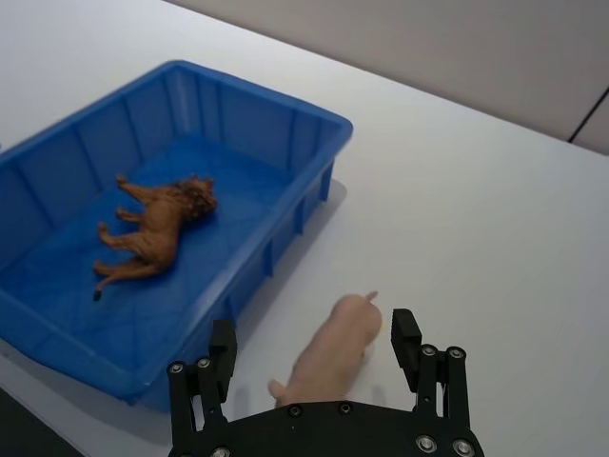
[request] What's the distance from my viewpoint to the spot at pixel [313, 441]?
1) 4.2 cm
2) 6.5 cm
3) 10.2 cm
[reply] 3) 10.2 cm
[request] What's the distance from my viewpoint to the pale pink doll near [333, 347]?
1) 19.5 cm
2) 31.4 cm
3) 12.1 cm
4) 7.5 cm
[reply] 1) 19.5 cm
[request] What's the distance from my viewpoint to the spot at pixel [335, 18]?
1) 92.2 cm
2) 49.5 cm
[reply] 2) 49.5 cm
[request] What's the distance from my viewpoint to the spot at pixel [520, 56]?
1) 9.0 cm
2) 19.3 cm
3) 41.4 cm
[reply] 3) 41.4 cm
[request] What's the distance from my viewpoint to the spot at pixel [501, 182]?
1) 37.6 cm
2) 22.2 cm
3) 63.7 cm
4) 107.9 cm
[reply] 1) 37.6 cm
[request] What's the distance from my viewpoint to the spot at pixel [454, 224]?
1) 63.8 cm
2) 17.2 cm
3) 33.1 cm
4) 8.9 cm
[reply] 3) 33.1 cm
